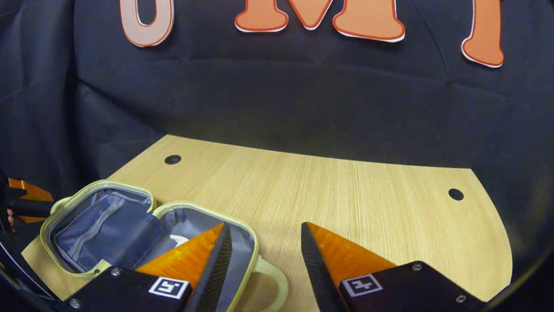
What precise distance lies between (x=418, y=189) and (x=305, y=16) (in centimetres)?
54.6

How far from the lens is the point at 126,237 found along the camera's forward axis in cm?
28.1

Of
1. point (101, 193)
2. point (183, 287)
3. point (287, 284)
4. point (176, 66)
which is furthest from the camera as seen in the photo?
point (176, 66)

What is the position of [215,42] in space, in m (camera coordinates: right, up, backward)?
(-0.144, 0.299, -0.436)

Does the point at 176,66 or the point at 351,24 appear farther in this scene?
the point at 176,66

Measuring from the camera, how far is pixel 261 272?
11.91 inches

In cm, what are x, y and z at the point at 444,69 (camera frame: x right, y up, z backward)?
(37.6, 19.6, -33.7)

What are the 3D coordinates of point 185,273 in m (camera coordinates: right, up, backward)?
(-0.044, -0.070, -0.090)

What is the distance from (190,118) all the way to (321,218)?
0.49 m

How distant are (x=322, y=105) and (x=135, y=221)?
1.601 ft

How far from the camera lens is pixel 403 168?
1.862 feet

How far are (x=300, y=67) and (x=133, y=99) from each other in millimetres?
578

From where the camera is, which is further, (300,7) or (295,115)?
(295,115)

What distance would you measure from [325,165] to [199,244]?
50.3 cm

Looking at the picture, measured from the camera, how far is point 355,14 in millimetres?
320

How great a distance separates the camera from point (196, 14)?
39.2 centimetres

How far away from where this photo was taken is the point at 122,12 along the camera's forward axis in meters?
0.41

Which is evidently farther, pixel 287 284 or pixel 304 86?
pixel 304 86

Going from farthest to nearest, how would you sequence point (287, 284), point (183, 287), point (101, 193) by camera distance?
point (101, 193)
point (287, 284)
point (183, 287)

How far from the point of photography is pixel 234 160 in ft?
2.02

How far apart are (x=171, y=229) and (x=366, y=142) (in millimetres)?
512

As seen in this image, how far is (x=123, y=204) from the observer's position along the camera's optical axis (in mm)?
389

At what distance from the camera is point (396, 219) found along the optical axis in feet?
1.39
